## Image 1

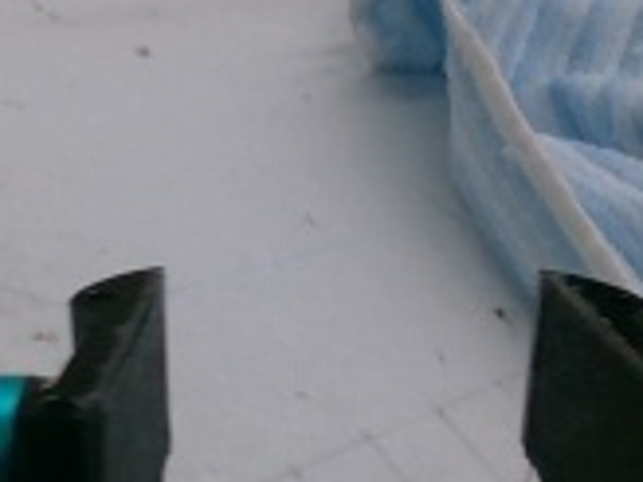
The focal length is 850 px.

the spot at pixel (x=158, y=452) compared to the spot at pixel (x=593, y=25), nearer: The spot at pixel (x=158, y=452).
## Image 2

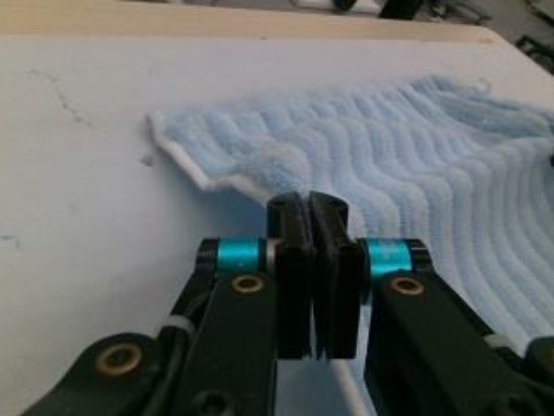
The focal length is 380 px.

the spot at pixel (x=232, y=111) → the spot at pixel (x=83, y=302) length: 12 cm.
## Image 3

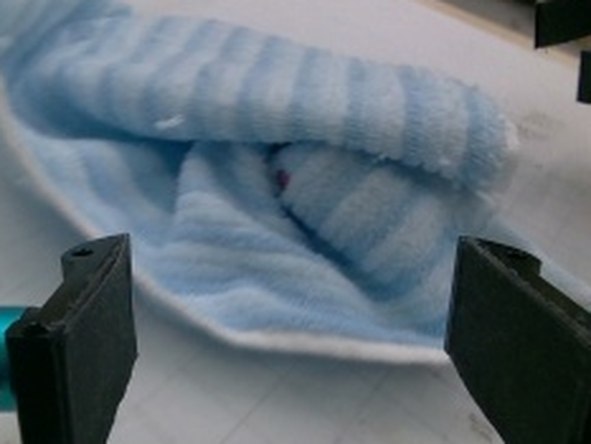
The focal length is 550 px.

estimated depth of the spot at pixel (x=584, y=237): 28 cm.
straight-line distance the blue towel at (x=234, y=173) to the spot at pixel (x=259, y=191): 1 cm.
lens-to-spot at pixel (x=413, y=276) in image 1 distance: 23 cm.
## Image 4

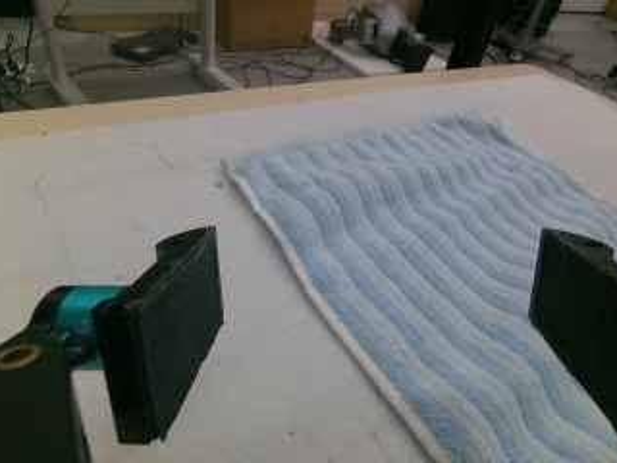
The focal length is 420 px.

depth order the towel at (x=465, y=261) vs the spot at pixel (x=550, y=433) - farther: The towel at (x=465, y=261).
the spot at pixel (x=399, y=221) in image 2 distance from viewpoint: 18 cm.
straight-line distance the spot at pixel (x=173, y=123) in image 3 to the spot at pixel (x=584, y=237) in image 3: 20 cm.
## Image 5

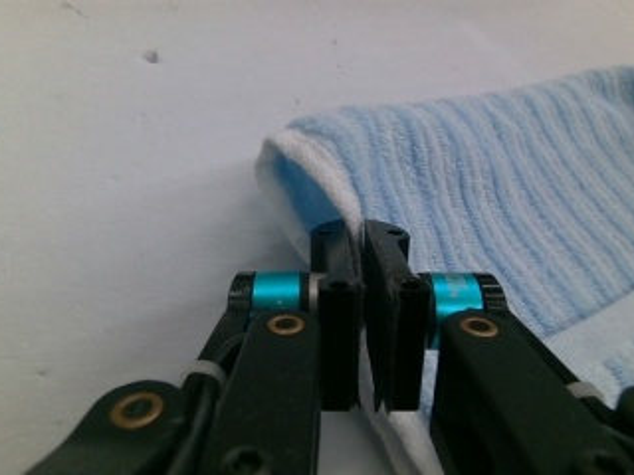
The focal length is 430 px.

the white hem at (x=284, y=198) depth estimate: 11 cm.
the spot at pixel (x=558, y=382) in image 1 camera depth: 10 cm.
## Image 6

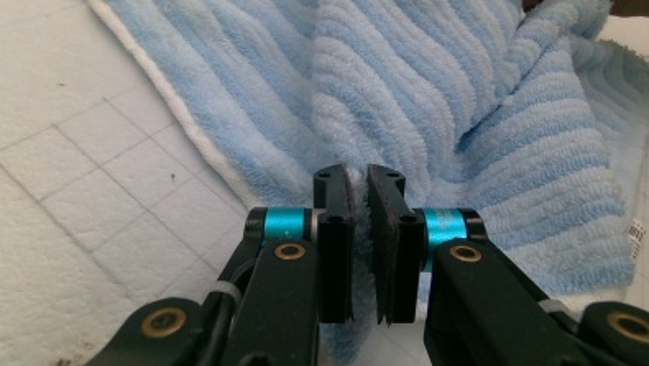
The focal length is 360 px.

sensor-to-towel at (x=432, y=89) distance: 14 cm.
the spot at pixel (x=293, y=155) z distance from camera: 13 cm.
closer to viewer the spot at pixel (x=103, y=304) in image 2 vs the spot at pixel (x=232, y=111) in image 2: The spot at pixel (x=103, y=304) in image 2.
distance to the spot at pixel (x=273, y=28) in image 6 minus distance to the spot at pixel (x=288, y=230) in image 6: 9 cm.
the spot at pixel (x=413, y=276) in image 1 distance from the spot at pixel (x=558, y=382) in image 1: 13 cm.
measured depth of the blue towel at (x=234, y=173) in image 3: 20 cm.
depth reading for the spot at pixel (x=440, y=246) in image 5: 14 cm.
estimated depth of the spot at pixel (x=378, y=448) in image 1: 18 cm.
